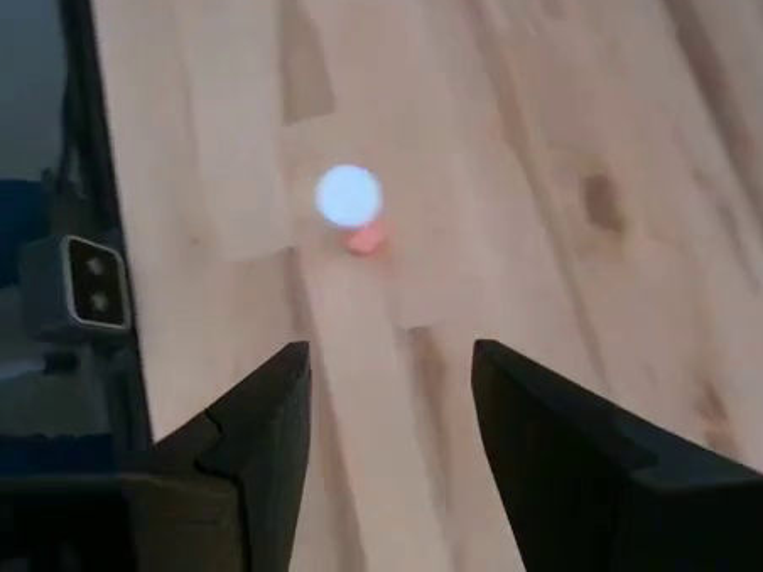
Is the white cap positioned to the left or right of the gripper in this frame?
Left

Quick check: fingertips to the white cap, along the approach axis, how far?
12.8 cm

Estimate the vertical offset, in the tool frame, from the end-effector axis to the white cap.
0.6 cm up

